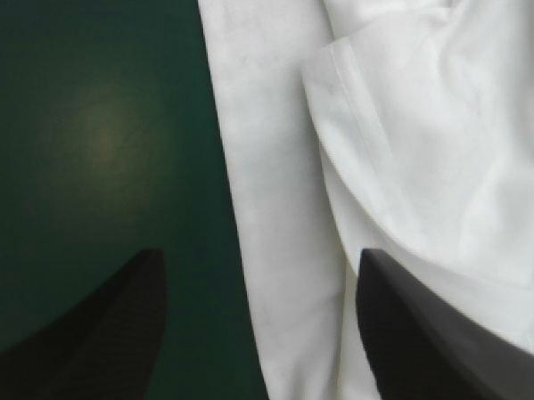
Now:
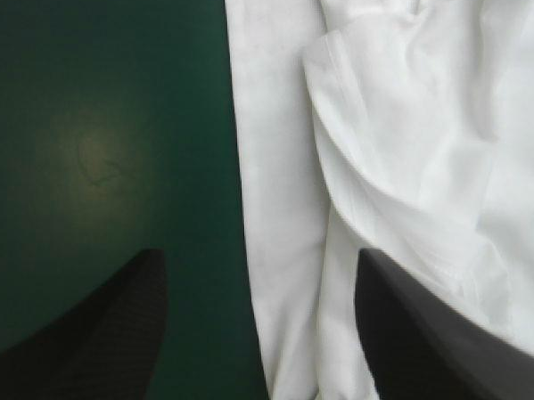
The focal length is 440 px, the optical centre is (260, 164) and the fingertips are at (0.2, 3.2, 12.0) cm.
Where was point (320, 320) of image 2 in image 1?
[341, 389]
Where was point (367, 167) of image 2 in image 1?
[392, 216]
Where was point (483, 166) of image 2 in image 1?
out of view
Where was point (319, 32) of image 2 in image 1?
[323, 36]
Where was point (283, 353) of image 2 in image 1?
out of view
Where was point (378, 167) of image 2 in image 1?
[405, 216]
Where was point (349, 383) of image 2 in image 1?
out of view
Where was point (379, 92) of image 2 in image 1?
[404, 118]
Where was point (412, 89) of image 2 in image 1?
[447, 109]
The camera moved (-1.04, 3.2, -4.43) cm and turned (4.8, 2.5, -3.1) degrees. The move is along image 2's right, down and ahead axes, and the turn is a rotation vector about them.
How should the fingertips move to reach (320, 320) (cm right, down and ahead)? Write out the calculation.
In image 1: (341, 389)
Lens distortion: small
With the camera's turn undone = (341, 389) rotated by (-4.8, -2.5, 3.1) degrees = (311, 440)
Disparity in y = 440 - 320 = 120 px
Pixels from centre = 440 - 164 = 276 px
Depth = (focal length · move down - pixels from centre · move ahead) / disparity = (440 · 3.2 - 276 · (-4.43)) / 120 = (1408 - (-1222.68)) / 120 = 2630.68 / 120 = 21.9 cm
Right of the camera = (x - centre x) · depth / focal length = (320 - 260) · 21.9 / 440 = 3.0 cm
Down from the camera = (y - centre y) · depth / focal length = (320 - 164) · 21.9 / 440 = 7.8 cm
Offset = (right, down, depth) - fingertips = (3.0, 7.8, 21.9) - (0.2, 3.2, 12.0) = (2.8, 4.6, 9.9) cm
If I closed now, would that point be between the fingertips? no
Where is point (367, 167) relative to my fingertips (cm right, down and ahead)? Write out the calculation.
In image 1: (392, 216)
Lens distortion: small
With the camera's turn undone = (392, 216) rotated by (-4.8, -2.5, 3.1) degrees = (369, 260)
Disparity in y = 260 - 167 = 93 px
Pixels from centre = 260 - 164 = 96 px
Depth = (focal length · move down - pixels from centre · move ahead) / disparity = (440 · 3.2 - 96 · (-4.43)) / 93 = (1408 - (-425.28)) / 93 = 1833.28 / 93 = 19.7 cm
Right of the camera = (x - centre x) · depth / focal length = (367 - 260) · 19.7 / 440 = 4.8 cm
Down from the camera = (y - centre y) · depth / focal length = (167 - 164) · 19.7 / 440 = 0.1 cm
Offset = (right, down, depth) - fingertips = (4.8, 0.1, 19.7) - (0.2, 3.2, 12.0) = (4.6, -3.1, 7.7) cm
If I closed now, would that point be between the fingertips? no
